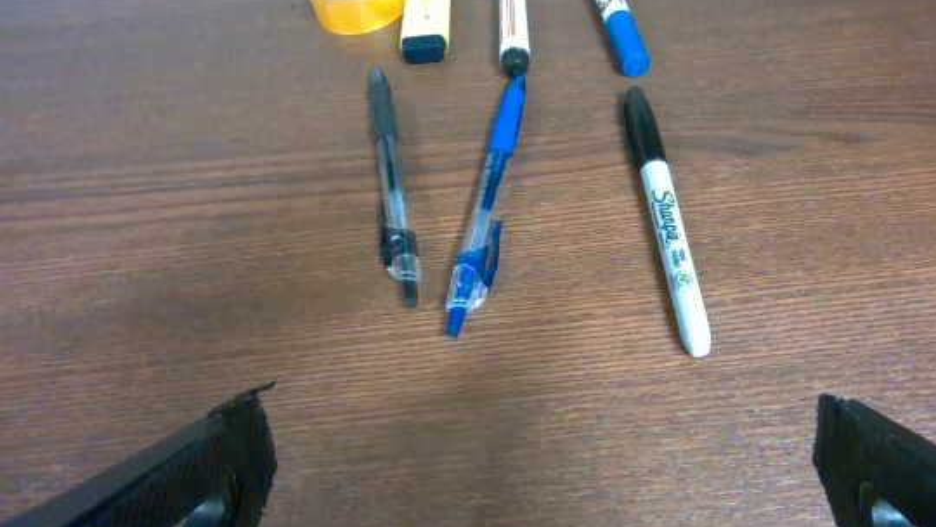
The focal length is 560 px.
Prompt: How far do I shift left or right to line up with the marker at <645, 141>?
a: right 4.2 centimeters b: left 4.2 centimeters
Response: a

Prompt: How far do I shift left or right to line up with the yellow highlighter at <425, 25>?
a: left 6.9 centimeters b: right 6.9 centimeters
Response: a

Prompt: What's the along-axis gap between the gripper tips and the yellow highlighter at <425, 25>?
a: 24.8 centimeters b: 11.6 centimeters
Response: a

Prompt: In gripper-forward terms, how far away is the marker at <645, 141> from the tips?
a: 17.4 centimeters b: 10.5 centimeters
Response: a

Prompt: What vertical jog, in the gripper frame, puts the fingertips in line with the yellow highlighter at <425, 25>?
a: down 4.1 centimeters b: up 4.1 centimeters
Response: b

